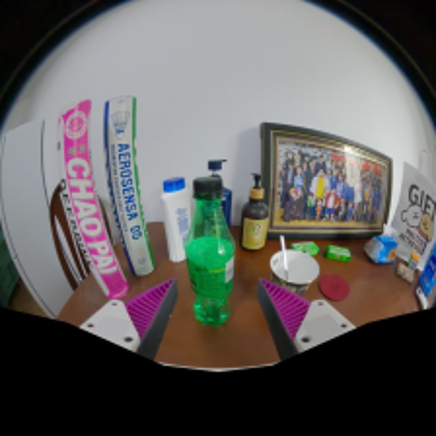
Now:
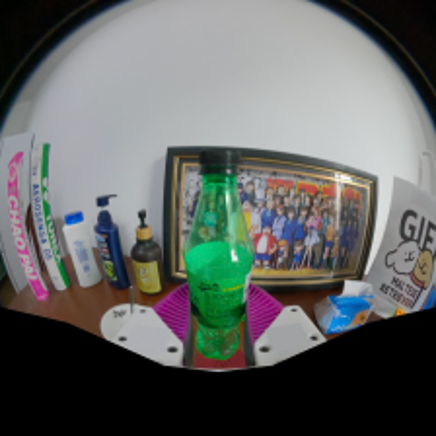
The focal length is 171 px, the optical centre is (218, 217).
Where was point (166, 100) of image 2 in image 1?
[244, 80]
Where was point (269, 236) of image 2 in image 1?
[335, 195]
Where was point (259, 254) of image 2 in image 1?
[329, 208]
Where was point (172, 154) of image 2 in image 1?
[269, 129]
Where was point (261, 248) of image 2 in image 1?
[330, 204]
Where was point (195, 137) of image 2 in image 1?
[276, 116]
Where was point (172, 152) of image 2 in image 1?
[269, 127]
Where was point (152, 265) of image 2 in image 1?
[265, 222]
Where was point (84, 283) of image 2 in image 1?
[180, 257]
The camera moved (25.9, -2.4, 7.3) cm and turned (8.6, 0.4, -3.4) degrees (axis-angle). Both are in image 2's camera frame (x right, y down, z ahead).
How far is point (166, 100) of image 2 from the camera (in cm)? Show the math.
In image 1: (244, 80)
Lens distortion: too large to triangulate
Depth by eye ≈ 39.7 cm
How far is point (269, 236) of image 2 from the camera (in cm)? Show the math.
In image 1: (335, 195)
Lens distortion: too large to triangulate
Depth by eye ≈ 39.6 cm
